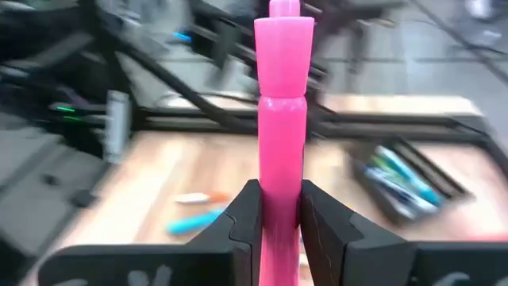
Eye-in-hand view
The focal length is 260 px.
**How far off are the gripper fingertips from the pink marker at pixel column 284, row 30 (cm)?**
6.2

